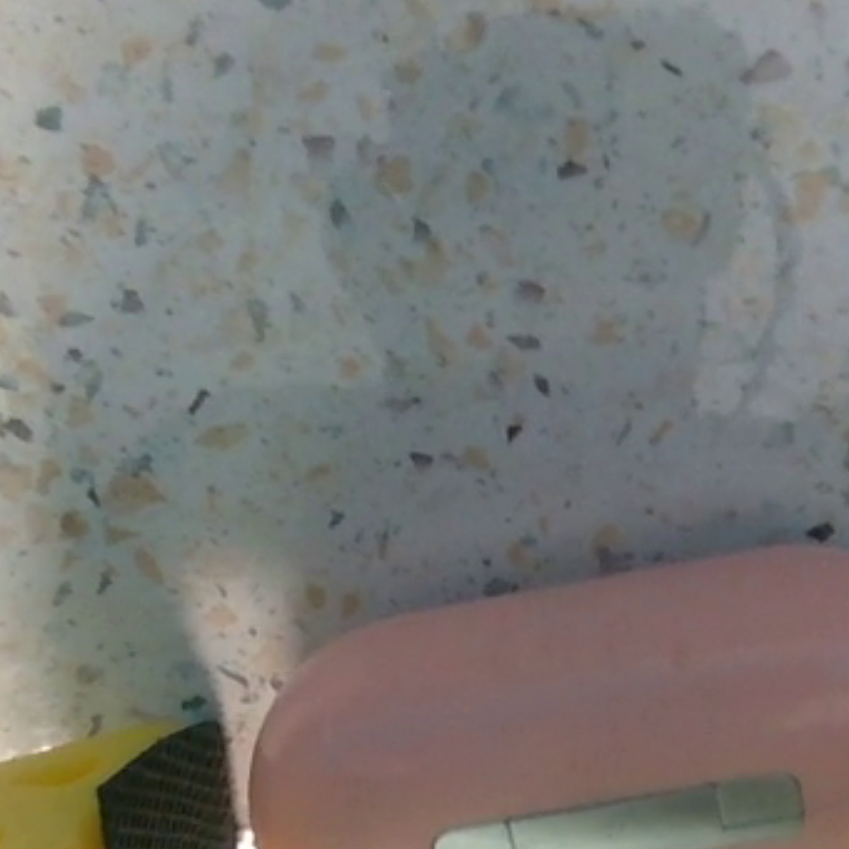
- Sideways distance, fingertips to the pink case at (x=613, y=770)?
- 0.2 cm right
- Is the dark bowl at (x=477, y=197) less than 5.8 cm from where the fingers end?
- Can't see any dark bowl
